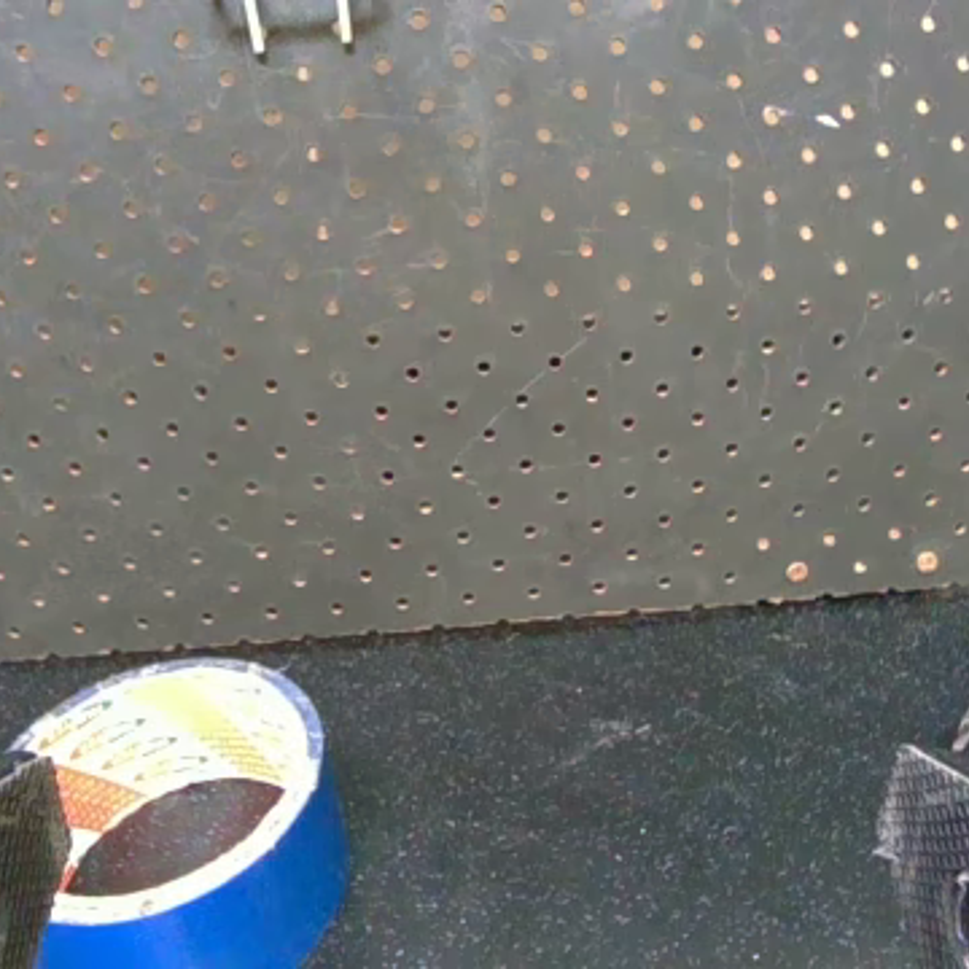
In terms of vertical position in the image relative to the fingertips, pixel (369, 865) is further down.
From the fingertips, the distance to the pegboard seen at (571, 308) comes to 23 cm.
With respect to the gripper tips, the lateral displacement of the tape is 10 cm left.
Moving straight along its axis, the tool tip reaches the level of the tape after 13 cm.
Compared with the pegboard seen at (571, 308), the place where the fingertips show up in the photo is lower.
